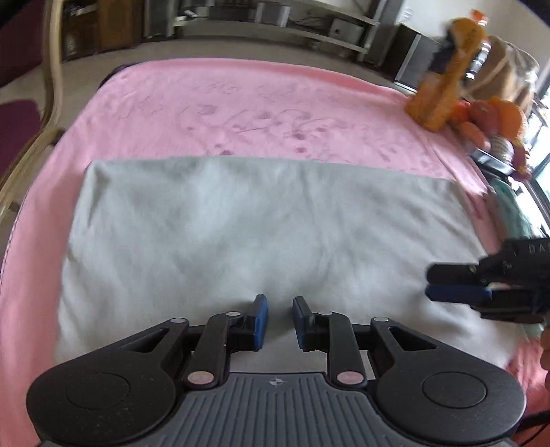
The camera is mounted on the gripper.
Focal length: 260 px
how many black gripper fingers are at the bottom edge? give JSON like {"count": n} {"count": 2}
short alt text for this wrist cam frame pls Gripper over a cloth on a table
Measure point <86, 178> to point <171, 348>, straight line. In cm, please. 17.3 centimetres
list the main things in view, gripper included gripper, grey cloth, pink table covering, part of a chair, black device at right
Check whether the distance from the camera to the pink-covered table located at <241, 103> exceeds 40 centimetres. nope
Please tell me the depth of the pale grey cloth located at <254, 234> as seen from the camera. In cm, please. 17.7 centimetres
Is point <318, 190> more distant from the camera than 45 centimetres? nope
